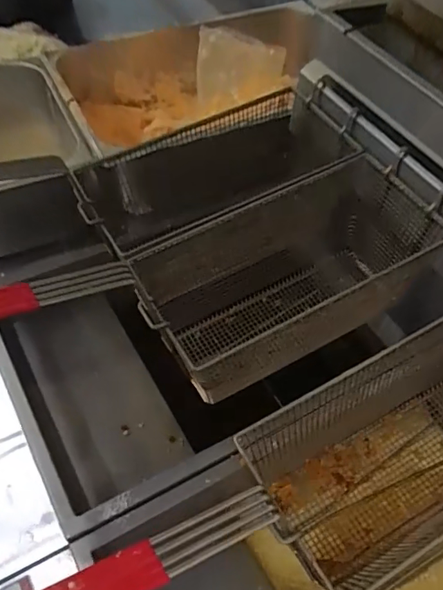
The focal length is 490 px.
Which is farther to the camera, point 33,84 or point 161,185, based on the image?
point 161,185

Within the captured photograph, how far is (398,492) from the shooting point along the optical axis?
1.709 ft

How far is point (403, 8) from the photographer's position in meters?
0.712

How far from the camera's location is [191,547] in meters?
0.288

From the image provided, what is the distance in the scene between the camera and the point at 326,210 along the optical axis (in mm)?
731

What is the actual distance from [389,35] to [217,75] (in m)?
0.262

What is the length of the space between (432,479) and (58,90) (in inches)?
30.78

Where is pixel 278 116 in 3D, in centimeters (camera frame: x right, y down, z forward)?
(9.0, -26.8, 80.8)

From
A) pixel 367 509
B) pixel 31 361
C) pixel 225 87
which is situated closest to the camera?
pixel 367 509

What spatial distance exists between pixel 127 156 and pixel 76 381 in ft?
1.043

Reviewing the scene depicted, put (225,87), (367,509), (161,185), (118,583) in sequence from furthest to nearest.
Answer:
(161,185) > (225,87) > (367,509) > (118,583)

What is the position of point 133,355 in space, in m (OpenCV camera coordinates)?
(-0.132, 0.094, 0.744)

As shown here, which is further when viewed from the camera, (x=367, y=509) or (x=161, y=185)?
(x=161, y=185)

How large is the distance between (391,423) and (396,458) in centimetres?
4.5

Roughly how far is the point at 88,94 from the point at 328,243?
609 mm

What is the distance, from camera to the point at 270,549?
1.940ft

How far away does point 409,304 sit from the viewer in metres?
0.719

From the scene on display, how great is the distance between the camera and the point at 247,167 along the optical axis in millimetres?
928

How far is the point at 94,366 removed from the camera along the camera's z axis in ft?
2.397

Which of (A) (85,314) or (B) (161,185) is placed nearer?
(A) (85,314)

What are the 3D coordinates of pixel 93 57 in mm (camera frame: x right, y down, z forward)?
(-240, -441, 1024)

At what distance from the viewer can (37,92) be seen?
0.868 m

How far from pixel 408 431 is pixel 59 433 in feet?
1.506
